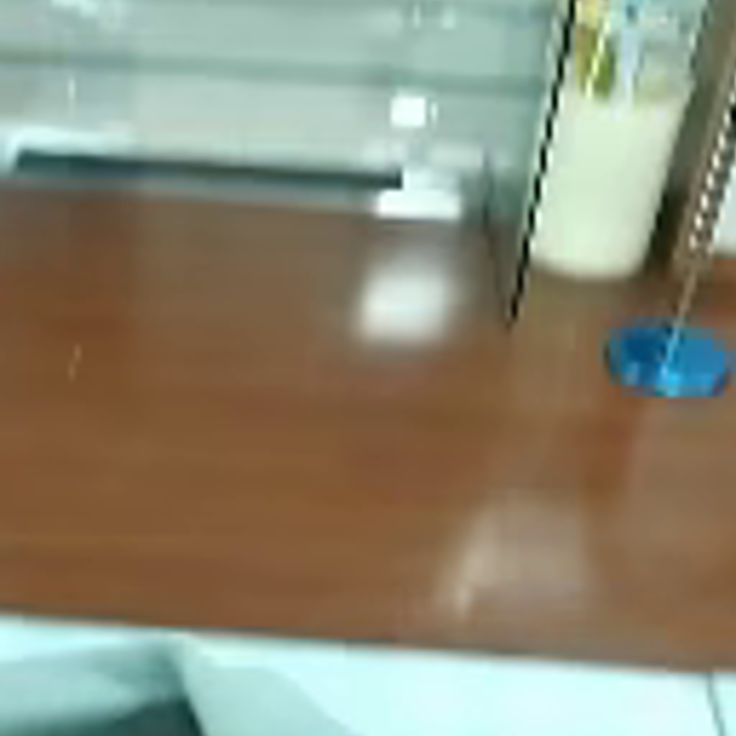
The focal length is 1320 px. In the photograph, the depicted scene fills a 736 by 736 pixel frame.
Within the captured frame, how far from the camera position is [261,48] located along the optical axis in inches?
71.92

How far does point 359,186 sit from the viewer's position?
1.946 metres

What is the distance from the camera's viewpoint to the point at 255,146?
75.36 inches

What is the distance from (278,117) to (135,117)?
205 mm

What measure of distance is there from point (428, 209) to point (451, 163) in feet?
0.269

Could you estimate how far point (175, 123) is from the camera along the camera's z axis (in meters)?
1.894

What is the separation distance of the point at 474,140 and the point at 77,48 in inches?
22.29

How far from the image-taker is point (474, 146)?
1908mm

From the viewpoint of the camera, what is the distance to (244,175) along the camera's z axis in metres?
1.935

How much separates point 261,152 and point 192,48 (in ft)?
0.588

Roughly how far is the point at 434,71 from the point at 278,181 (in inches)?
10.65

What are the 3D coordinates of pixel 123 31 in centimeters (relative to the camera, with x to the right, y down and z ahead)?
(-33.4, -45.9, 181.0)

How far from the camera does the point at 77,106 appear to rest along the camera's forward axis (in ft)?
6.152

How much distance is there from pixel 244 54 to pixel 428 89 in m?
0.256

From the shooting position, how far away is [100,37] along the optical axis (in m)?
1.814

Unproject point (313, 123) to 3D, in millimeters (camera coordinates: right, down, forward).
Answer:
(-79, -344, 1894)

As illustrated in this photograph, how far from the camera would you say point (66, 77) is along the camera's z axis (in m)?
1.850

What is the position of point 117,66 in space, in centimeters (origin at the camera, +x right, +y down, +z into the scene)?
(-34.8, -42.0, 184.2)
